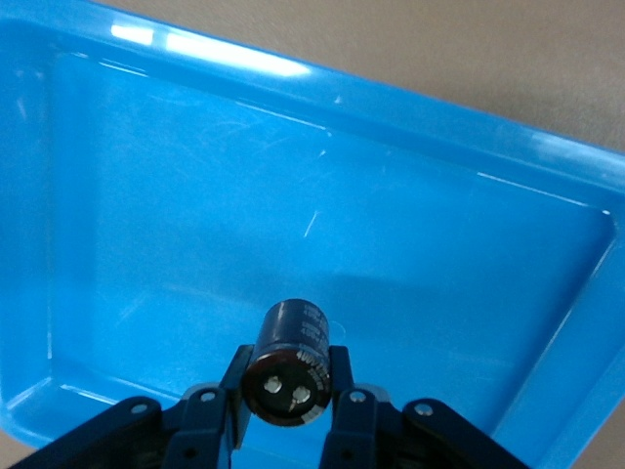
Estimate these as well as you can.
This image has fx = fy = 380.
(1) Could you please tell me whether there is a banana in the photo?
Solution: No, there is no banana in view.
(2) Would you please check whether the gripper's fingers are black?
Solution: Yes, the gripper's fingers are black.
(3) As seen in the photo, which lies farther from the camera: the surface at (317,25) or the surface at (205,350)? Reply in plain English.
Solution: The surface at (205,350) lies farther out.
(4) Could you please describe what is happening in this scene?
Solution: A black two-fingered gripper is holding a dark cylindrical component with two metal terminals on its end. Below it is a shiny blue tray with some light scratches, resting on a tan or brownish surface.
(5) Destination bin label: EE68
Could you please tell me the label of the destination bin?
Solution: EE68
